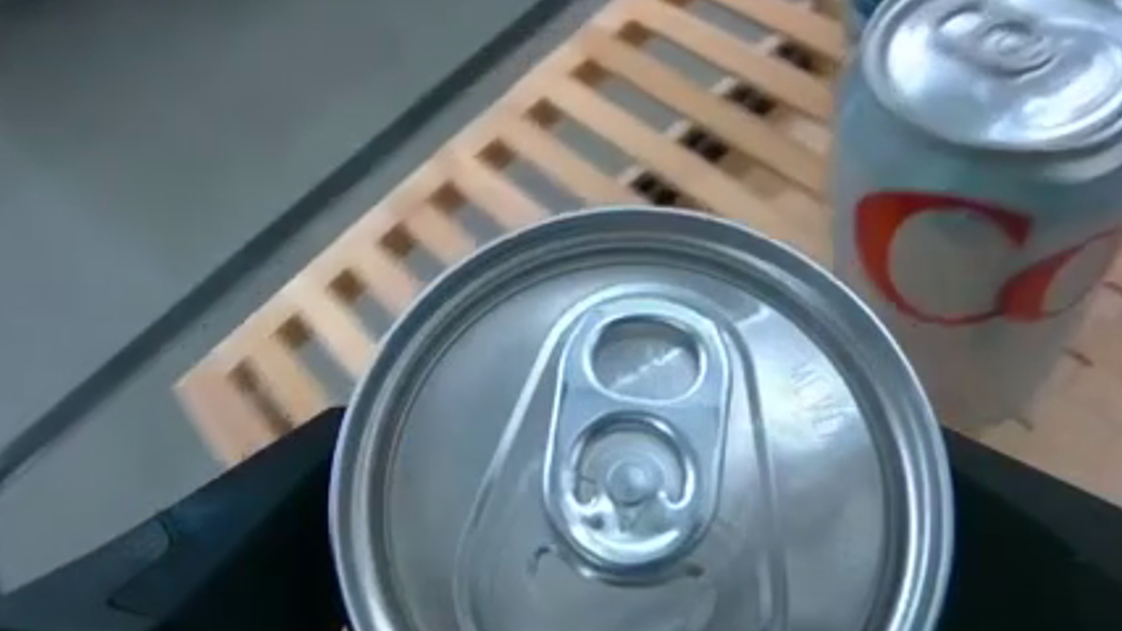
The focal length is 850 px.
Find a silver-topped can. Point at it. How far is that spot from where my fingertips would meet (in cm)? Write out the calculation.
Where the fingertips would meet: pixel (625, 449), depth ≈ 11.0 cm
Silver-topped can: pixel (639, 506), depth ≈ 7.1 cm
Ahead = object depth - fingertip depth = 7.1 - 11.0 = -3.9 cm
Right of the fingertips ≈ -0.2 cm
Down from the fingertips ≈ -0.2 cm
Distance = √(ahead² + right² + down²) = √((-3.9)² + (-0.2)² + (-0.2)²) = 3.9 cm
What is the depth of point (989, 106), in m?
0.155
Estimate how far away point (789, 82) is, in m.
0.327
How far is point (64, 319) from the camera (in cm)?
182.2
